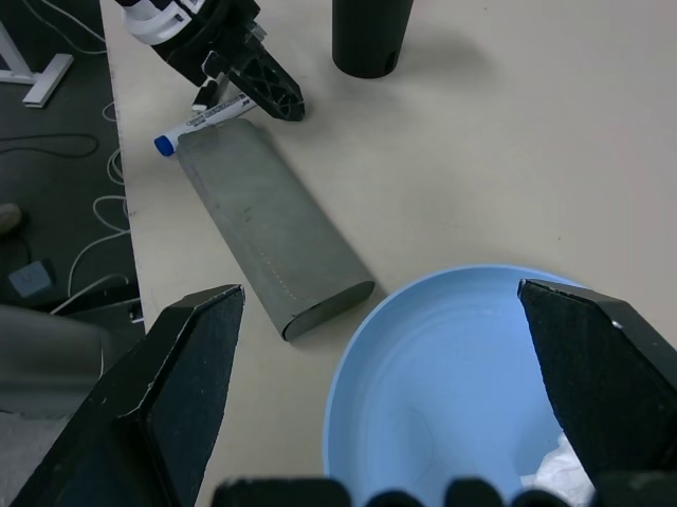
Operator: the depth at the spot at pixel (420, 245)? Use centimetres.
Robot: 26.9 cm.
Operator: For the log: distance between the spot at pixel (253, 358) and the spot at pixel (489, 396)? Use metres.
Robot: 0.125 m.
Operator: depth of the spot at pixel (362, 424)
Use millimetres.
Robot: 198 mm.
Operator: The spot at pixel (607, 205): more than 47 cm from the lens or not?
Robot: Nope.
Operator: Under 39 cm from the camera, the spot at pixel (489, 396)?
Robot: Yep.
